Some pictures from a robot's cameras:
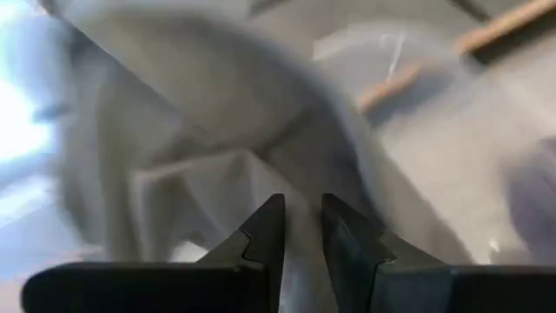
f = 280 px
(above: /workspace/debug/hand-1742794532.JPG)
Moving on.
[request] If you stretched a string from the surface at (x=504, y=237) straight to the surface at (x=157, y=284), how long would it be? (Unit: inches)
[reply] 10.6in
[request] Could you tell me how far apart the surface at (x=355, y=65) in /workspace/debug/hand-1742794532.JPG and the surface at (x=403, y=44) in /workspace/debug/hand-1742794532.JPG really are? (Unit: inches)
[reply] 2.1in
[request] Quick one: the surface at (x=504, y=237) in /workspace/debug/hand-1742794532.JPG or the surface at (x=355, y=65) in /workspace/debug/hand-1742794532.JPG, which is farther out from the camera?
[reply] The surface at (x=355, y=65) in /workspace/debug/hand-1742794532.JPG
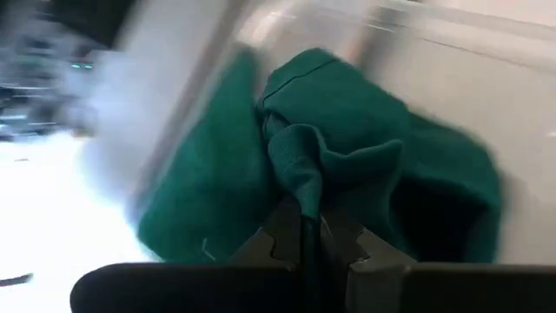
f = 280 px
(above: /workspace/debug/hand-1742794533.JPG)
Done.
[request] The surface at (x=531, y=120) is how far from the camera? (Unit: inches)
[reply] 8.2in
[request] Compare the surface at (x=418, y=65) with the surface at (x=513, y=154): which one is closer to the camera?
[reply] The surface at (x=513, y=154)
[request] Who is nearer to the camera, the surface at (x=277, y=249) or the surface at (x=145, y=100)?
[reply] The surface at (x=277, y=249)
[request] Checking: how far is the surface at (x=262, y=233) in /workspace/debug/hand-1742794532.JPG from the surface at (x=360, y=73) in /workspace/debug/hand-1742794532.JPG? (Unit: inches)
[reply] 10.4in
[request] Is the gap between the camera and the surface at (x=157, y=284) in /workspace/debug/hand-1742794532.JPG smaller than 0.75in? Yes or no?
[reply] No
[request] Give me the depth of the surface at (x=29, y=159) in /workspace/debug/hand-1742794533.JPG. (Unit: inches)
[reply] 106.6in
